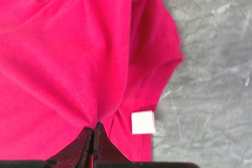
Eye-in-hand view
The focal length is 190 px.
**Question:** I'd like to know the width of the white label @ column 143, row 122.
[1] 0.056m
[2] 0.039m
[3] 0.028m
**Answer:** [3]

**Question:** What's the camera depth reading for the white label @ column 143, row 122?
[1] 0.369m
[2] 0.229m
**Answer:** [2]

